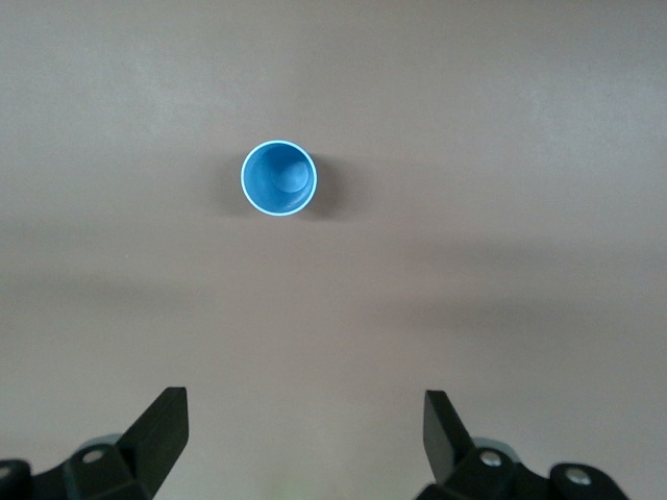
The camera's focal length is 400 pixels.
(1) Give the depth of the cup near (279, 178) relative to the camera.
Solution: 51.7 cm
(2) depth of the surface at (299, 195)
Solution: 50.8 cm
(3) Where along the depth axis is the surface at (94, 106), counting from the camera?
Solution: 50.0 cm
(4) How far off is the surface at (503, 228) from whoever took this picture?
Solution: 52.7 cm
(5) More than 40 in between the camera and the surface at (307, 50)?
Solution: no
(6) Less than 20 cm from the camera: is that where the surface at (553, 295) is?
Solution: no
